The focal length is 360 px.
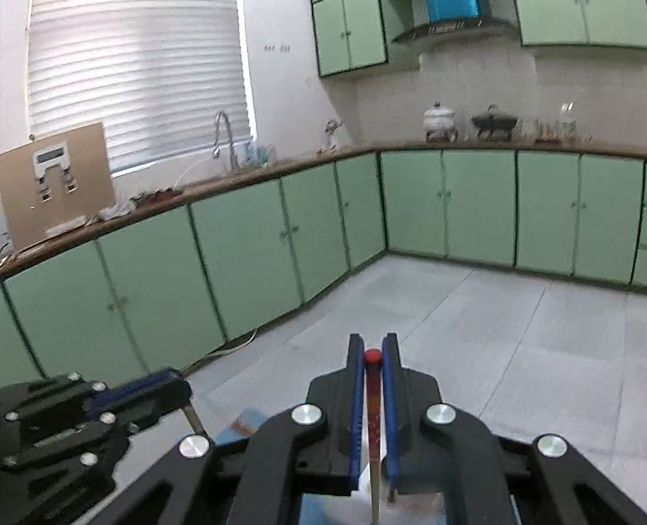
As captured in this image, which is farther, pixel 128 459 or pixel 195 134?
pixel 195 134

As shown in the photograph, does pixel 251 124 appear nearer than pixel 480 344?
No

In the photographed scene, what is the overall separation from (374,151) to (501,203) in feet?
3.012

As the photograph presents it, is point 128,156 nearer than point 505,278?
Yes

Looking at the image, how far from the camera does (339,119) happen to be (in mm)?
2779

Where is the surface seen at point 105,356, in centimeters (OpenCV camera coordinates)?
(-92.6, 38.6, 126.3)

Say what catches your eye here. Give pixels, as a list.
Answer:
- red-tipped chopstick (372,420)

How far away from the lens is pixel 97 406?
155mm

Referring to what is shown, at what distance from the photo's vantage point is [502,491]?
0.051 meters

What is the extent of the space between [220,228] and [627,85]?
248.7cm

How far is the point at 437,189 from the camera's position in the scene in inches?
83.85

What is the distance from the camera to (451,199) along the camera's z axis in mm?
2082

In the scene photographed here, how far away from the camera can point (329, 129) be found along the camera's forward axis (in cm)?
261.5

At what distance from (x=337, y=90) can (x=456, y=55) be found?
1.012m

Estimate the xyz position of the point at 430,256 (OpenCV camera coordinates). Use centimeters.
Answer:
(74.3, -4.2, 241.6)

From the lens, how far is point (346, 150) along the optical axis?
2.345m

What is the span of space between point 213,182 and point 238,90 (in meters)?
0.824

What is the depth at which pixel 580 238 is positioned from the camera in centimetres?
158.2
